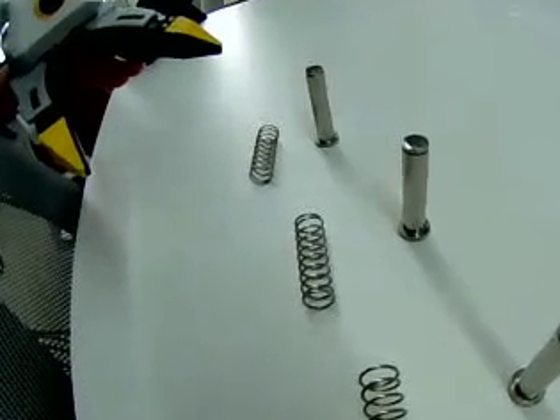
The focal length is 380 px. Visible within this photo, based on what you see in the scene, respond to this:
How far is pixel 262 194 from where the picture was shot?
242 millimetres

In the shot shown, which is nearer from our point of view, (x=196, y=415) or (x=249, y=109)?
(x=196, y=415)

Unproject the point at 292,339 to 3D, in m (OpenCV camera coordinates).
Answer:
(0.004, 0.058, 0.165)

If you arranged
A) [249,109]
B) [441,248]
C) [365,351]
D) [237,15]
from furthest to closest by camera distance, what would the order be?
[237,15], [249,109], [441,248], [365,351]

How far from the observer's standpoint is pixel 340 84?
0.32 metres

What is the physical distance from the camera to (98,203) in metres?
0.31

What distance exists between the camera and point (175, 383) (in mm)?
169

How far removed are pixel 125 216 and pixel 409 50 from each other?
12.07 inches

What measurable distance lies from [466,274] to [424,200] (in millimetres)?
42

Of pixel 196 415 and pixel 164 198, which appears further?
pixel 164 198

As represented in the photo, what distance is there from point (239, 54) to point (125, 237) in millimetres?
296

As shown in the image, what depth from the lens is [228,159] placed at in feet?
0.93

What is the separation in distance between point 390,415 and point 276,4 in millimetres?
697

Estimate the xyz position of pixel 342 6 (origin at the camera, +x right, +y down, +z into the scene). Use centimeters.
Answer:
(6.9, -32.7, 53.3)

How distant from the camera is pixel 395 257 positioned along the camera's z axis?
18.0 centimetres

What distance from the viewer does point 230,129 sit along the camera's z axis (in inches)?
12.42

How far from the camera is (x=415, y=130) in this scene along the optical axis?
9.86 inches

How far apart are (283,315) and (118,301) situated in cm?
11.5

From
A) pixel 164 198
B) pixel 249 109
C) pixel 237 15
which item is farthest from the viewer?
pixel 237 15

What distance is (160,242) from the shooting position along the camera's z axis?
0.24 meters

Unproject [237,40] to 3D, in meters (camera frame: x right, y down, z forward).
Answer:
(-0.078, -0.248, 0.512)

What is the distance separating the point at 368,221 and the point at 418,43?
27.0cm

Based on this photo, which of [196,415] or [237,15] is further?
[237,15]
